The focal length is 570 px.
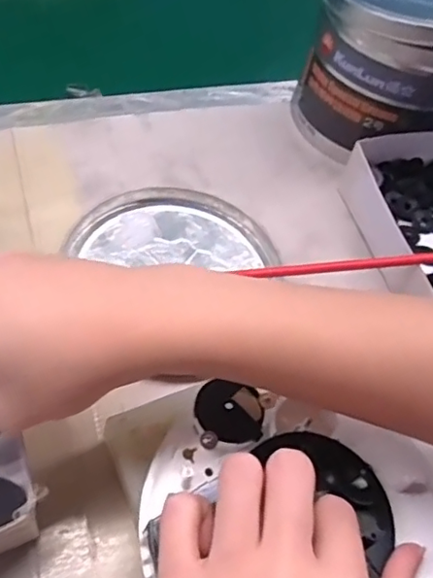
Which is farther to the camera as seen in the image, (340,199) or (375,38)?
(340,199)

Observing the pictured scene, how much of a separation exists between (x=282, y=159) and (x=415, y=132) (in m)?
0.10

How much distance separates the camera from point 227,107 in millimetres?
446

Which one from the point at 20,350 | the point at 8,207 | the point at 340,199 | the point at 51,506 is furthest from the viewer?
the point at 340,199

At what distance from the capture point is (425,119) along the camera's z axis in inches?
16.33

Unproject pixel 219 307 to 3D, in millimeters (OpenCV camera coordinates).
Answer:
(1, 6, 201)

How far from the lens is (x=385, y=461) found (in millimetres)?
247

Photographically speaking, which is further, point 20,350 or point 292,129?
point 292,129

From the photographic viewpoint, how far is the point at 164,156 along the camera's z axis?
1.323 ft

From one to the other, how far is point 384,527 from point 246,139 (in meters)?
0.29

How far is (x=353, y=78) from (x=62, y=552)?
12.74 inches

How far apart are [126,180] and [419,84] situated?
20.4 cm

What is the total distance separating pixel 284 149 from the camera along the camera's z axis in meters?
0.43

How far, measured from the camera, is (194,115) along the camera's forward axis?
1.421 feet

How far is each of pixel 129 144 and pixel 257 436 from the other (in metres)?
0.25

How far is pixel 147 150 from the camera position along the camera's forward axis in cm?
40.4

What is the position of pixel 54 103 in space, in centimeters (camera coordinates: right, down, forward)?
(-12.2, -14.0, 41.8)

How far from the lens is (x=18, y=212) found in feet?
1.14

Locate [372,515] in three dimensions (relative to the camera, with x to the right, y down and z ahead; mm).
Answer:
(60, 87, 225)

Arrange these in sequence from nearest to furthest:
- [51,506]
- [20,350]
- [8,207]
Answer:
1. [20,350]
2. [51,506]
3. [8,207]

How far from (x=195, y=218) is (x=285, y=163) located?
9.6 centimetres

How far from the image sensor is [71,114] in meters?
0.41
